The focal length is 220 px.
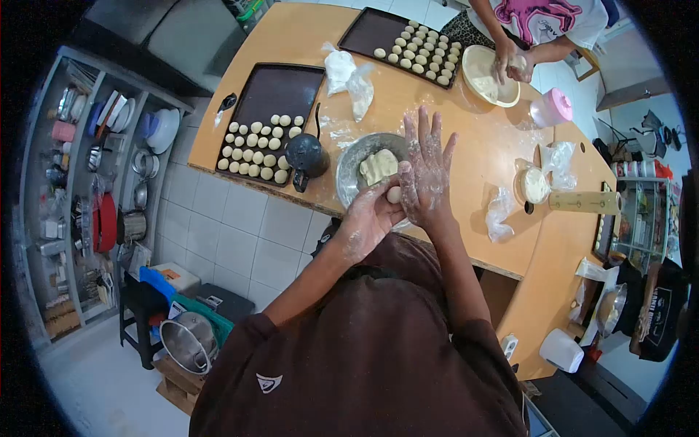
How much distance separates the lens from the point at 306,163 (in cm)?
45.6

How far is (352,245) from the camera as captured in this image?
0.999ft

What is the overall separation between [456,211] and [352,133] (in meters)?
0.35

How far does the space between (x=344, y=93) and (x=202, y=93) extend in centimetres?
161.6

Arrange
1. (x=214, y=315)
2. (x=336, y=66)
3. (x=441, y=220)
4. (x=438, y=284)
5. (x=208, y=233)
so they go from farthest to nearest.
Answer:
(x=208, y=233) > (x=214, y=315) > (x=336, y=66) > (x=438, y=284) > (x=441, y=220)

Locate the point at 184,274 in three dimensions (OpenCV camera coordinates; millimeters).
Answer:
(-1199, 334, 1214)

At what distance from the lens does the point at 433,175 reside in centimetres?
29.8

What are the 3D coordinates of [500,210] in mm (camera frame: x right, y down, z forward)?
(403, -47, 524)

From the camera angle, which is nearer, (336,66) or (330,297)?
(330,297)

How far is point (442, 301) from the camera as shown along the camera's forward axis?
349 millimetres

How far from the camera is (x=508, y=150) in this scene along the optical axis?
22.08 inches

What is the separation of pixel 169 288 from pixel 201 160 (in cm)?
97.5

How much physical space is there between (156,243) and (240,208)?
0.85 metres

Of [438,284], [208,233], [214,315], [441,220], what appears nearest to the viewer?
[441,220]

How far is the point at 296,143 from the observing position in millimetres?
449

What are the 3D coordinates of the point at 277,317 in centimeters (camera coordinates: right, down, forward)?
(-12.1, 14.2, 31.6)

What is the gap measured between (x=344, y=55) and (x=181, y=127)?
1447mm

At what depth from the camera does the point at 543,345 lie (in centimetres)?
62.9

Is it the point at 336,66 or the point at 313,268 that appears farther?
the point at 336,66

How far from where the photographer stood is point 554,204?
0.55 metres

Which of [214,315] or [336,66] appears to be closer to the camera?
[336,66]

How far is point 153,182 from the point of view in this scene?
1110mm

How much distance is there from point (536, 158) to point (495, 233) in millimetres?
335
